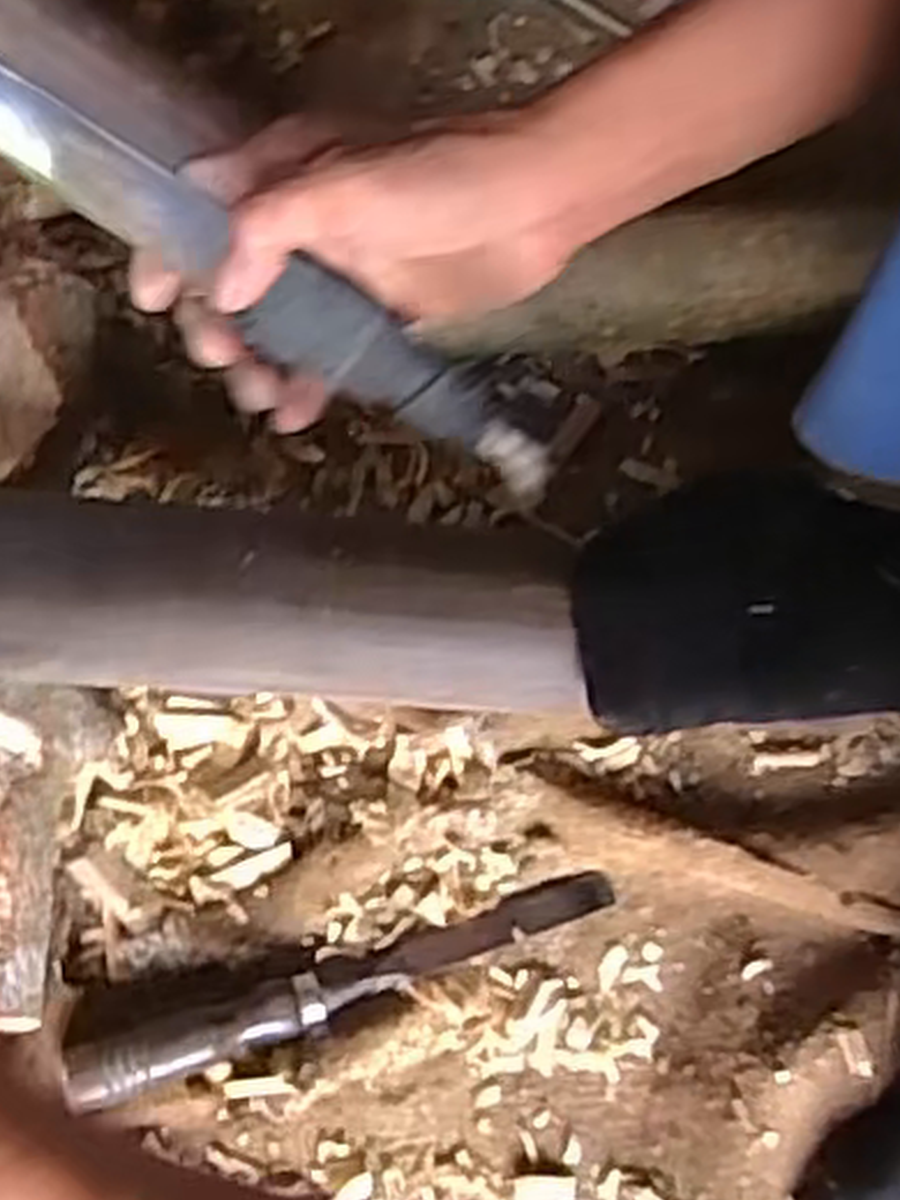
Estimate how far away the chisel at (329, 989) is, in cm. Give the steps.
Edges: (54, 1073), (603, 875)
Actual span ≈ 24.6 cm
Span in the image = √((603 − 54)² + (1073 − 875)²) = 584 px
Focal length ≈ 1300 px
Depth = focal length × actual span ÷ span in the image = 1300 × 24.6 ÷ 584 = 54.8 cm
